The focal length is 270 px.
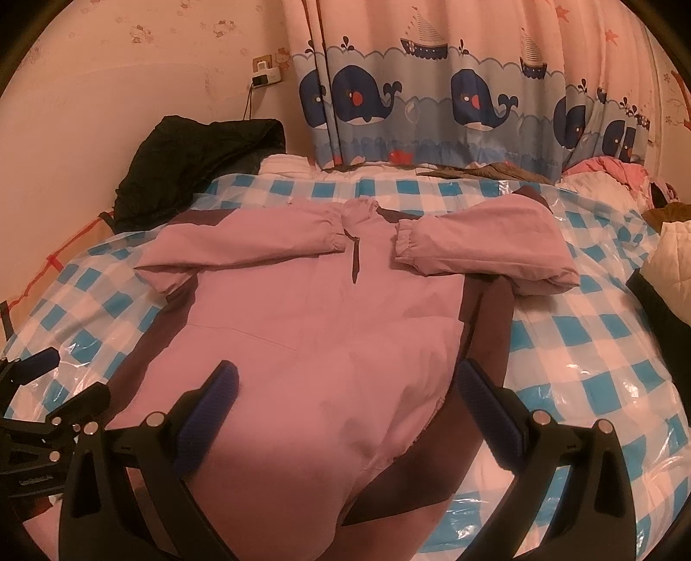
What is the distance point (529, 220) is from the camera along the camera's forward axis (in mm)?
318

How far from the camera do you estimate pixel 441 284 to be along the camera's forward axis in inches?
13.48

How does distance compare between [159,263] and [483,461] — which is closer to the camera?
[483,461]

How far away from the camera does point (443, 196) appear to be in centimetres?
59.2

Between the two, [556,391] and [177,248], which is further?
[177,248]

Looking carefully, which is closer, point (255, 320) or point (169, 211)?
point (255, 320)

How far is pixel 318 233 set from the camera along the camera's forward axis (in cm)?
45.6

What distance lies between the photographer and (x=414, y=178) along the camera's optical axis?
0.645 m

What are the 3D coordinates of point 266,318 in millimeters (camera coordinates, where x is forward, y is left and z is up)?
(335, 106, -40)

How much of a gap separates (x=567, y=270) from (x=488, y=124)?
2.273 ft

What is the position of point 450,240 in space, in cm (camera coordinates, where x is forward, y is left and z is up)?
(36.4, -15.1, 7.0)

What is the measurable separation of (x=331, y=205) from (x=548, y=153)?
2.780ft

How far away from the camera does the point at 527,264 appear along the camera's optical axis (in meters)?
0.292

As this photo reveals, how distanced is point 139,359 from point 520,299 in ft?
1.813

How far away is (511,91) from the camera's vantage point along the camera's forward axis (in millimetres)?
586

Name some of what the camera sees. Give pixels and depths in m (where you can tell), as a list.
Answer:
- jacket (302, 310): 0.344 m
- checked sheet (582, 345)

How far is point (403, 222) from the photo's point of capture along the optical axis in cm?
42.3

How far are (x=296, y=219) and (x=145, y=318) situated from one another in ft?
1.093
